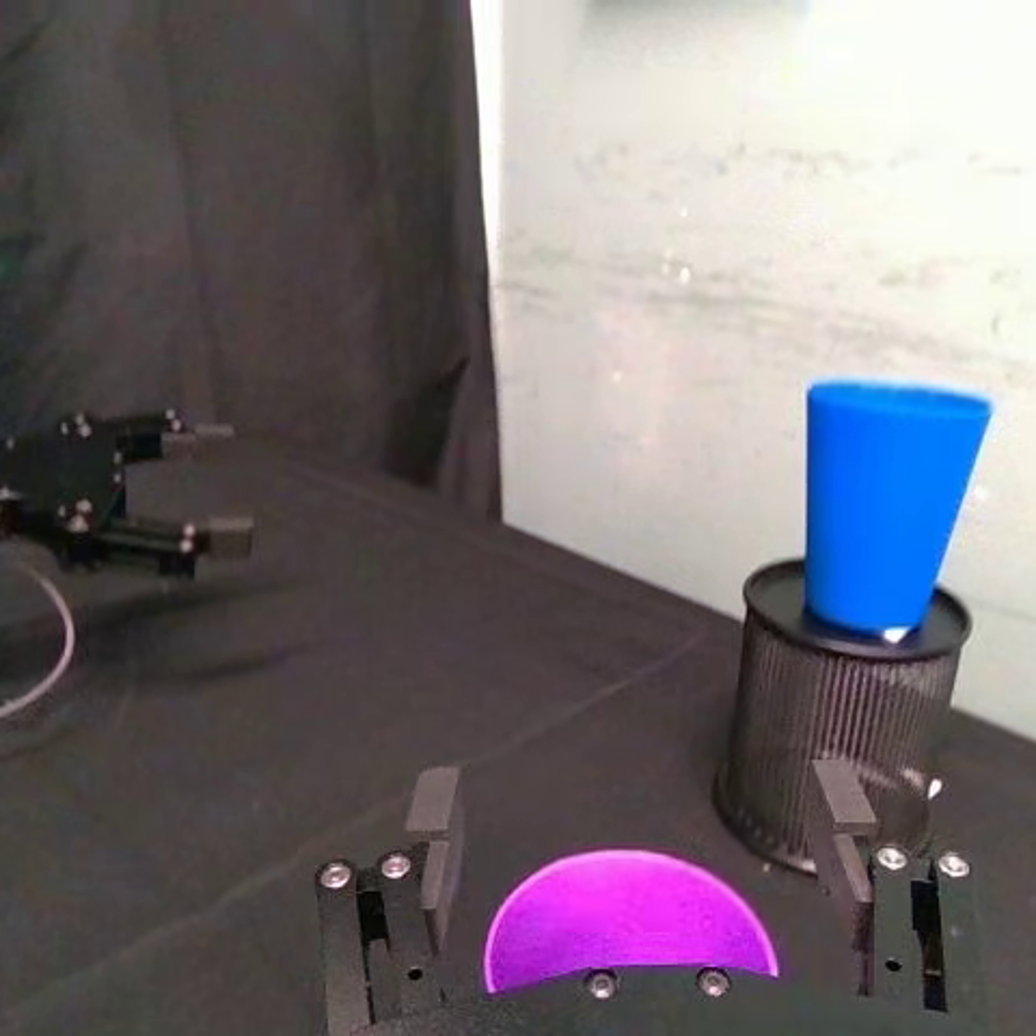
In reality, the blue cup near (892, 447) is 5.0 centimetres wide.
At full length, the blue cup near (892, 447) measures close to 9.4 centimetres.
The blue cup near (892, 447) lies at roughly 27.9 centimetres from the camera.
